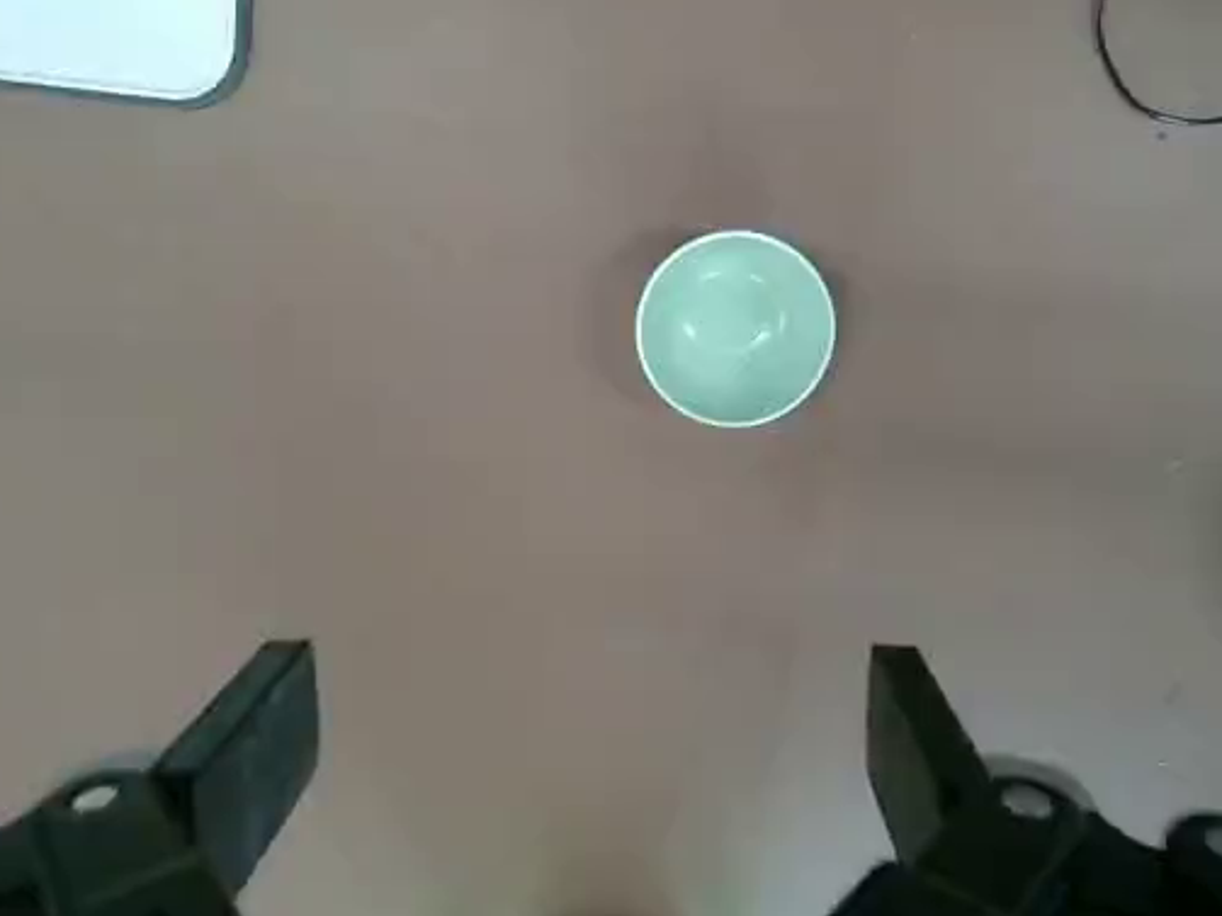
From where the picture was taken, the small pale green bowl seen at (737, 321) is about 61.0cm away.
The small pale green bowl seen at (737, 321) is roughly 12.1cm across.
